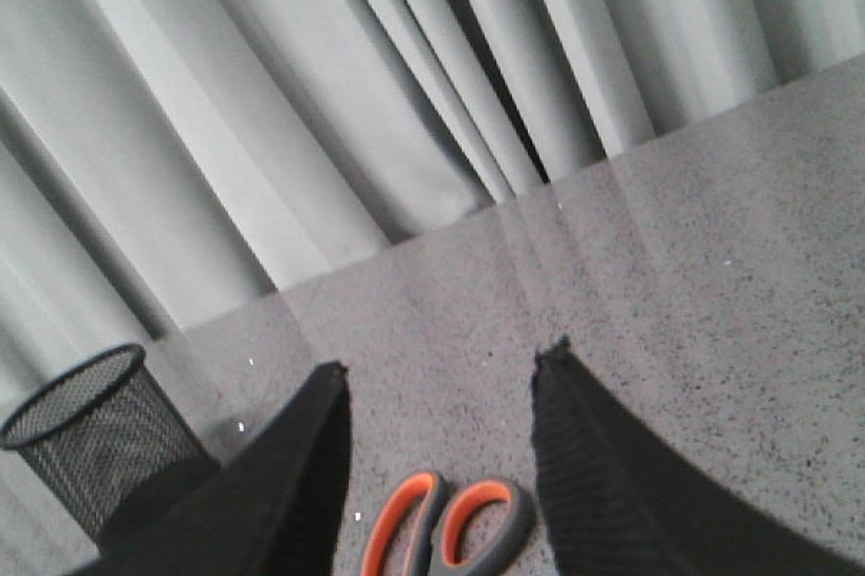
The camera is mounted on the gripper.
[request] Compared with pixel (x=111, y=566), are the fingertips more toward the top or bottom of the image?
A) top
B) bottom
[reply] A) top
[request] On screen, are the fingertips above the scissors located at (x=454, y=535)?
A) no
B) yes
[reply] B) yes
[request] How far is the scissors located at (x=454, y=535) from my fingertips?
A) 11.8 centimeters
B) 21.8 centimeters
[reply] B) 21.8 centimeters
